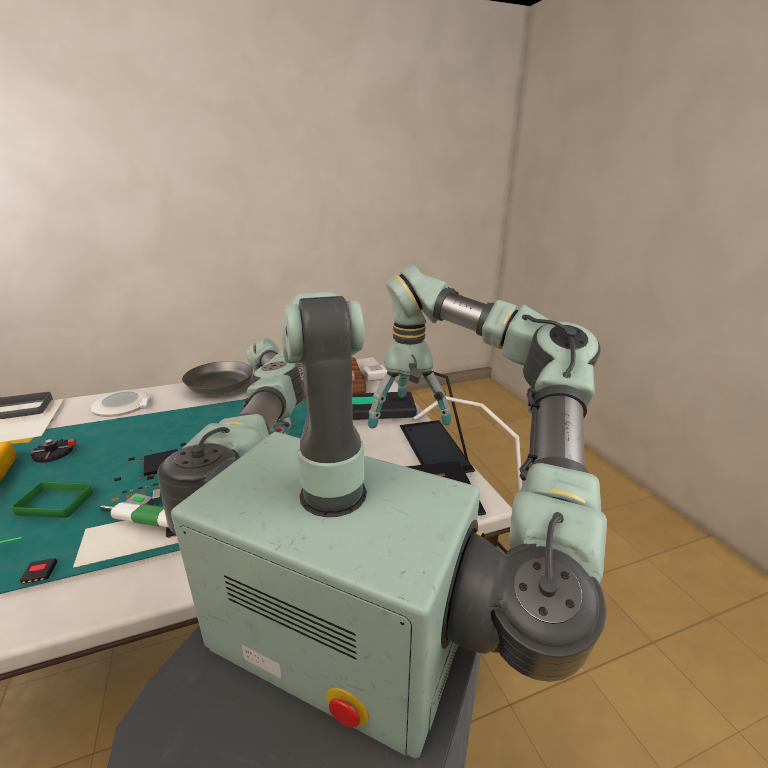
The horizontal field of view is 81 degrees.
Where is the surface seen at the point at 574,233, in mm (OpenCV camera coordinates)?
(1100, -869, 2571)

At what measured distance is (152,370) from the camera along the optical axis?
2737 millimetres

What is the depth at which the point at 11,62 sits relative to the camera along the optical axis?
1991 mm

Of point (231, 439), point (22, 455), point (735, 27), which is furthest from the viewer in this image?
point (735, 27)

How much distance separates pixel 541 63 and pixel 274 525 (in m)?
3.158

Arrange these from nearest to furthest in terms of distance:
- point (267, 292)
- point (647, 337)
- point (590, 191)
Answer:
point (647, 337), point (590, 191), point (267, 292)

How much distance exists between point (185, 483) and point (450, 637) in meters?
0.346

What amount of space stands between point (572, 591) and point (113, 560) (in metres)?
0.957

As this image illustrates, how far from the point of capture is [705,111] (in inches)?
71.56

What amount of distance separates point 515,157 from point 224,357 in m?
2.322

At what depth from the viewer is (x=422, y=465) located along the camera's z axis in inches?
49.15

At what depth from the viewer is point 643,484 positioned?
2.374 meters

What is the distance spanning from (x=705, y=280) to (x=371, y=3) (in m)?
2.187

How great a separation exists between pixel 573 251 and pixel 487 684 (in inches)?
87.85

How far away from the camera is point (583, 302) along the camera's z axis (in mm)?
2583

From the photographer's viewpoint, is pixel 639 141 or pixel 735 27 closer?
pixel 735 27

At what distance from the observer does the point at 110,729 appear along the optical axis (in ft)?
4.378

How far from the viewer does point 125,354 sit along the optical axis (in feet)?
8.683

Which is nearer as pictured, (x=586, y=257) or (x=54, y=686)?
(x=54, y=686)

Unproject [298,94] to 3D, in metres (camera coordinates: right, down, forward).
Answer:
(-0.464, -1.571, 2.416)

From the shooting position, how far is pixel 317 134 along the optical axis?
2.525 meters

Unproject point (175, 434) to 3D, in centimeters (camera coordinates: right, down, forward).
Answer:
(-66.3, 16.1, 141.5)

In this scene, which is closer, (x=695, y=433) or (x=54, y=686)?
(x=54, y=686)
